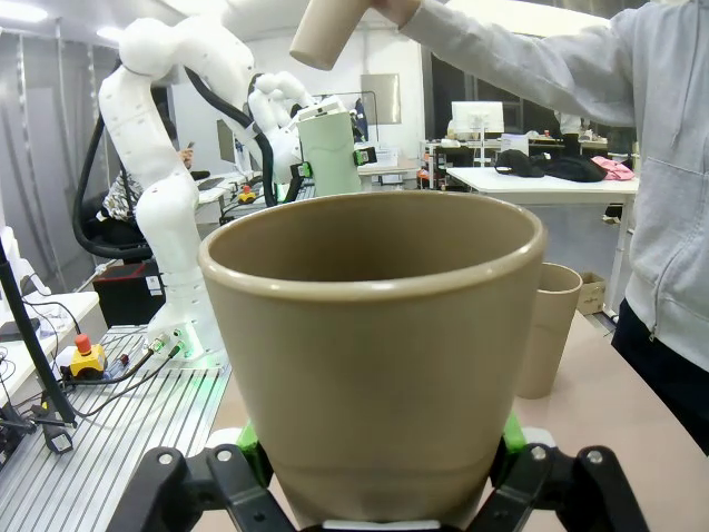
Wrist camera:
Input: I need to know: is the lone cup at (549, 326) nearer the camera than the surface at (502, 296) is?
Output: No
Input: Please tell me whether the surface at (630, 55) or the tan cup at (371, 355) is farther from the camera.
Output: The surface at (630, 55) is further away.
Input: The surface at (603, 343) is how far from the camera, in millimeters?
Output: About 559mm from the camera.
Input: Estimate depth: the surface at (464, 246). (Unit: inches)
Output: About 4.6in.
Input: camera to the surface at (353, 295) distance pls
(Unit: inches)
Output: 2.5in or so.
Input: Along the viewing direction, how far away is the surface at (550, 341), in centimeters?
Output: The surface at (550, 341) sits about 43.0cm away.
